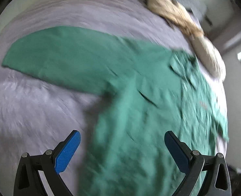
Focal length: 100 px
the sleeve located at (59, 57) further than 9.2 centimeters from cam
yes
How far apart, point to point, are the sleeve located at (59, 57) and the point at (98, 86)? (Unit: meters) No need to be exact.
0.13 meters
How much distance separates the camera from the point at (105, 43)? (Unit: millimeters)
About 247 millimeters.
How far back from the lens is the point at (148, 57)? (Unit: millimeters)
Roughly 277 millimeters from the viewpoint.
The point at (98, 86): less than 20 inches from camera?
yes
